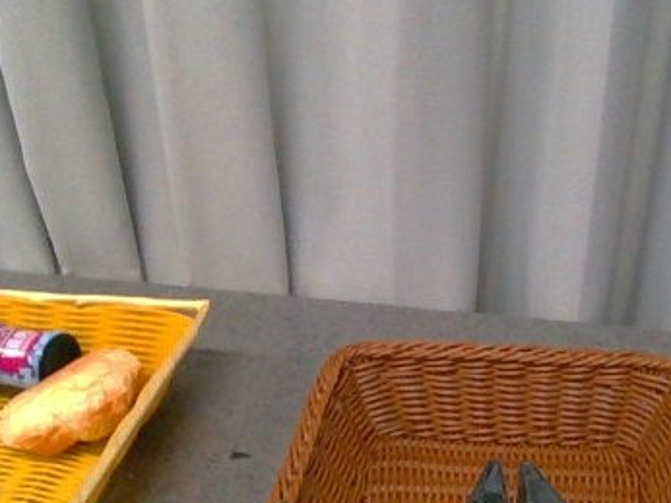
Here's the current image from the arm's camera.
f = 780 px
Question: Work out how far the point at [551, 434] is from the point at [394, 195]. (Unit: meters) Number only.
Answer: 0.243

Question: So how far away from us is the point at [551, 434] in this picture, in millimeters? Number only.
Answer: 490

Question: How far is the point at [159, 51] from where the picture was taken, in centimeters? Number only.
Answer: 61.4

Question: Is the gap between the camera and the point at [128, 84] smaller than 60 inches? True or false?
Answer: True.

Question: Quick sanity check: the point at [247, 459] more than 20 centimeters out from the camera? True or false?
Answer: True.

